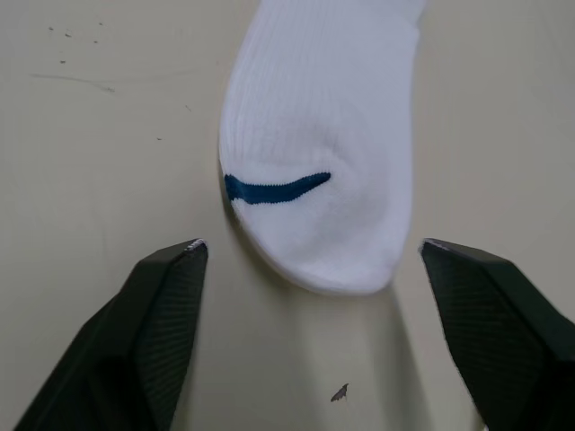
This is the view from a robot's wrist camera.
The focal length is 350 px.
**Question:** How far is the surface at <338, 344> from me, looking through this camera? I need it in centimeters. Tell me briefly.
**Answer:** The depth of the surface at <338, 344> is 12.2 cm.

**Question:** How far from the camera would you say the surface at <98, 317> is? I need it in centimeters. Tell me briefly.
**Answer:** The camera sees the surface at <98, 317> at a depth of 6.4 cm.

**Question:** Could you estimate how far the surface at <388, 383> is from the camera? I need it in centimeters. Tell me briefly.
**Answer:** The surface at <388, 383> lies at roughly 12.7 cm from the camera.

